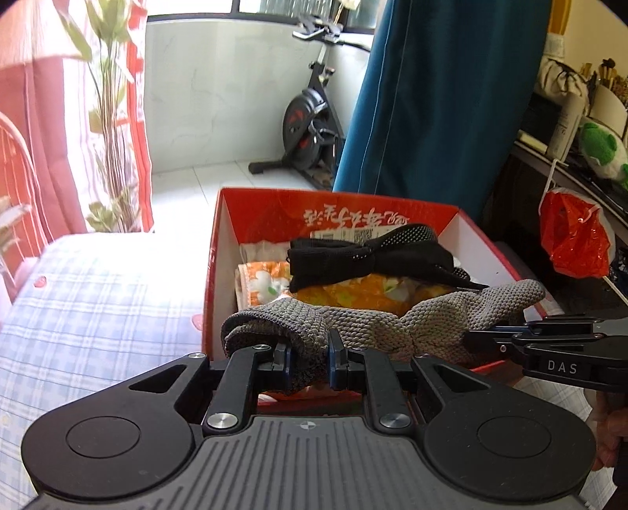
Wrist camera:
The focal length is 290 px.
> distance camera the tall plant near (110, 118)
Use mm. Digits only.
503
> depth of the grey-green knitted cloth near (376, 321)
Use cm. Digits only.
17.7
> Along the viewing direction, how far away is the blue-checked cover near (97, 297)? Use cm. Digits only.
30.0
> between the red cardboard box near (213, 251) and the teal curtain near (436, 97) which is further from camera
teal curtain
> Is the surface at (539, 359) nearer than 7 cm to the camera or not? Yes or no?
no
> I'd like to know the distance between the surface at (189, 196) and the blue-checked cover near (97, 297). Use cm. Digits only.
132.0
